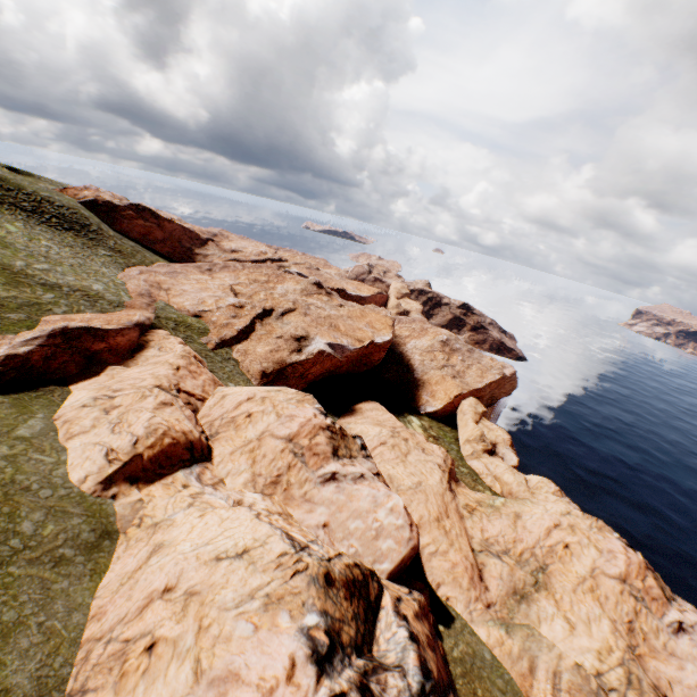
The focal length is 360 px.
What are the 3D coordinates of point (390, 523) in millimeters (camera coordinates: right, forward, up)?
(2479, 21464, -10440)

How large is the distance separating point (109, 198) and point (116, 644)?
7764 centimetres

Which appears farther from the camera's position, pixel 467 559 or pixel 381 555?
pixel 467 559

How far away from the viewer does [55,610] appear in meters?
12.7

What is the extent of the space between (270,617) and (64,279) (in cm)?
3989

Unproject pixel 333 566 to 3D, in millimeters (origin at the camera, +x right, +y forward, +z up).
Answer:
(-575, 13668, -8318)

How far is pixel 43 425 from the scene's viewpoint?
67.1 feet

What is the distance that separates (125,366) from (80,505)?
49.0ft

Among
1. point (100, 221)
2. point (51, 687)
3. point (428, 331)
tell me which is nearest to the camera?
point (51, 687)

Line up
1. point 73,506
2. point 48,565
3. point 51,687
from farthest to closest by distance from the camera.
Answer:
point 73,506, point 48,565, point 51,687

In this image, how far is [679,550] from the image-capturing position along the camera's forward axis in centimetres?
4340

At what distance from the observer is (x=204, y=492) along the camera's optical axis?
19420 mm

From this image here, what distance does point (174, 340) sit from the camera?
115ft

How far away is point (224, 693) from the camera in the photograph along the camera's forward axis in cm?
962

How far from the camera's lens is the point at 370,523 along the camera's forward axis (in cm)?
2145

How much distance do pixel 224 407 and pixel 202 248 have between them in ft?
204

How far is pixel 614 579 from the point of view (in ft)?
84.2

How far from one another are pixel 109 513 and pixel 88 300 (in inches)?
1038

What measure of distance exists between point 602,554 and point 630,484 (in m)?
36.1

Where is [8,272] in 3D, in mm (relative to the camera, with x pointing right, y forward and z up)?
(-30721, 32613, 6826)

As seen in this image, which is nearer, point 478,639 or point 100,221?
point 478,639

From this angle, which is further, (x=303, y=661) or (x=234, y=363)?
(x=234, y=363)

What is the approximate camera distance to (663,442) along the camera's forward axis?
70964 millimetres
